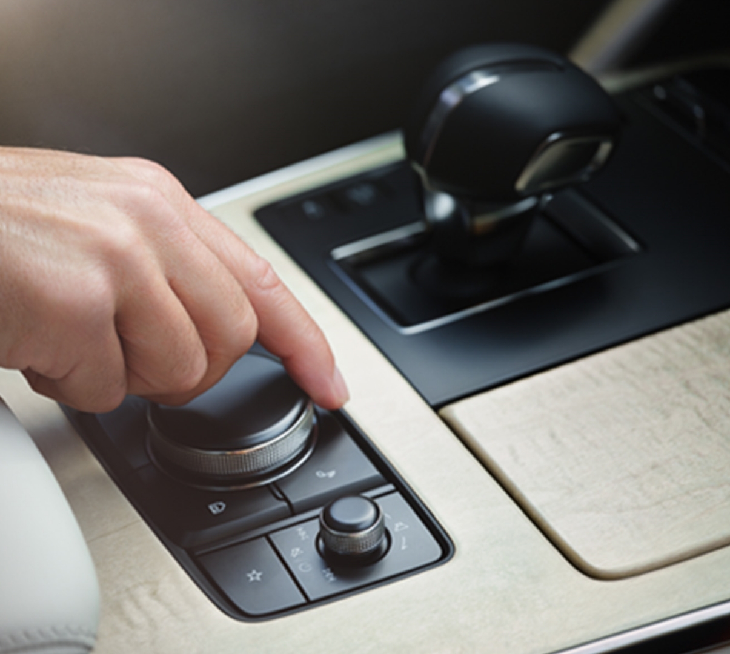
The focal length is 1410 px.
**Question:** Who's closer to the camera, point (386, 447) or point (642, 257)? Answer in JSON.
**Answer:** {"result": "point (386, 447)"}

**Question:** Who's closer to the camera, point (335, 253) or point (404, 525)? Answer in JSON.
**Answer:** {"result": "point (404, 525)"}

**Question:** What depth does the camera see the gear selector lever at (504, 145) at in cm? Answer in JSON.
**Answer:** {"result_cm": 48.2}

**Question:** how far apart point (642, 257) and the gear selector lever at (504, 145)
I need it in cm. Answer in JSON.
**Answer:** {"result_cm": 8.4}

